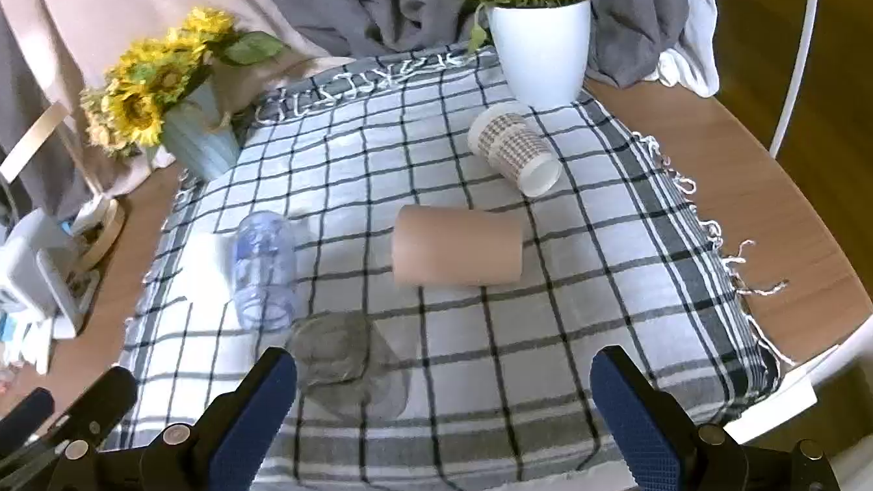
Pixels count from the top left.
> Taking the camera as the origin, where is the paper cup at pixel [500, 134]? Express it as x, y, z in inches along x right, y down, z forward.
(2.3, -4.3, 16.0)
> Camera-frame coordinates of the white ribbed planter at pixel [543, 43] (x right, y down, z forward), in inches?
(4.8, -9.4, 17.3)
